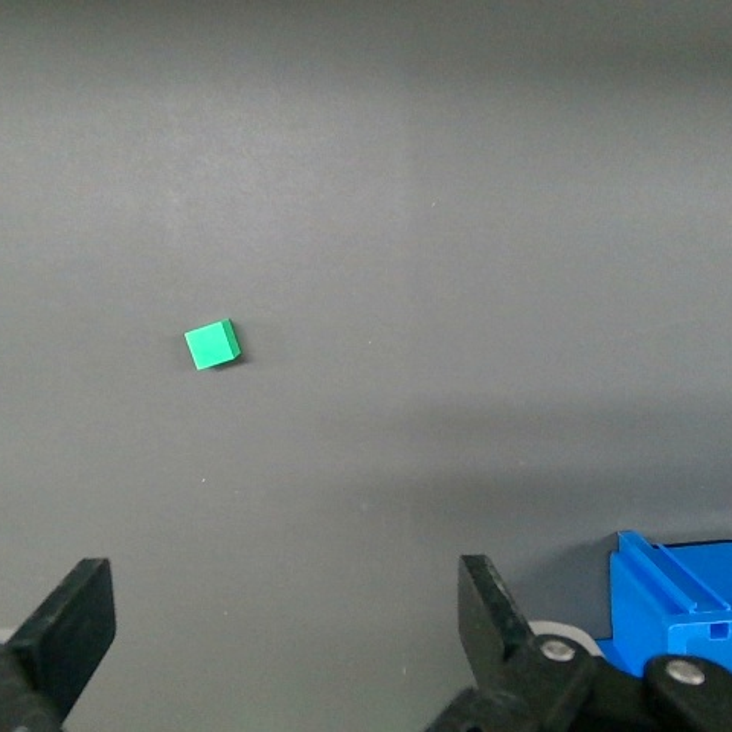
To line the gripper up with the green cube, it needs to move 3.5 inches left.
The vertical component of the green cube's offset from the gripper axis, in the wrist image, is 2.2 inches up.
